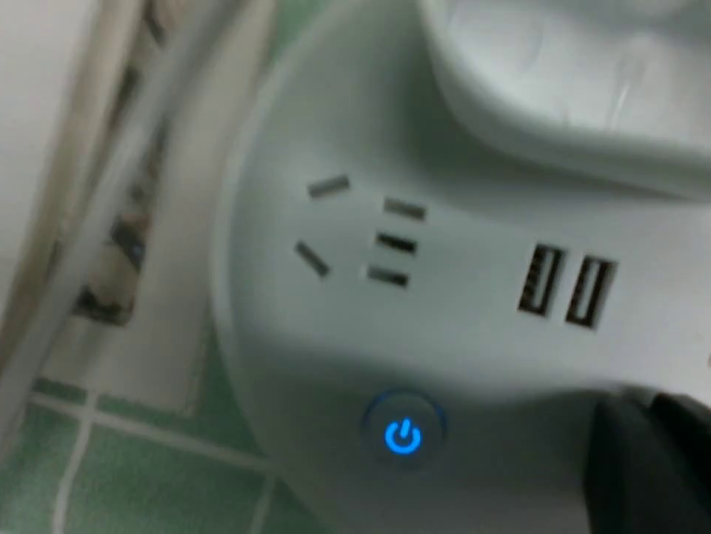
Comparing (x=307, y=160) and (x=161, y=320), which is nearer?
(x=307, y=160)

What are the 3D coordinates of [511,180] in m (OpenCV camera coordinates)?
(0.028, -0.015, 0.119)

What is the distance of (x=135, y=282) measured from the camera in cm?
15.9

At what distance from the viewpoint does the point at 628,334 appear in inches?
4.67

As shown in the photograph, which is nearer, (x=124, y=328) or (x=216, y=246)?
(x=216, y=246)

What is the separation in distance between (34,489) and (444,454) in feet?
0.360

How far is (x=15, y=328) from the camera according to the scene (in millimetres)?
132

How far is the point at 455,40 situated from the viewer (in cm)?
11.8

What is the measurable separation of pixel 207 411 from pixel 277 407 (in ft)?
0.132

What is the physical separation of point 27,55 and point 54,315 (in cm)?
4.7

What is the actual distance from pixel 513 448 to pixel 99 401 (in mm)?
103

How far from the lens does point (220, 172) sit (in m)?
0.153

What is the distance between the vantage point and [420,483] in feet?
0.422

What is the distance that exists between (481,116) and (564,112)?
0.65 inches

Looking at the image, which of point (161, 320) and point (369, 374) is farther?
point (161, 320)

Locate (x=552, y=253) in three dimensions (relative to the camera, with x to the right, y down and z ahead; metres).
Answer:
(0.036, -0.002, 0.119)

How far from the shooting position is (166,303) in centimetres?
15.9

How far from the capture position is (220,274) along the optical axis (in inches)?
5.20

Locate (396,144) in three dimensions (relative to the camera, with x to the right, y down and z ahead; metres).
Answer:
(0.007, -0.022, 0.121)

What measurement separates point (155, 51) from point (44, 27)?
27mm

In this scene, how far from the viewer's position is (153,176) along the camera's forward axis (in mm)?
155
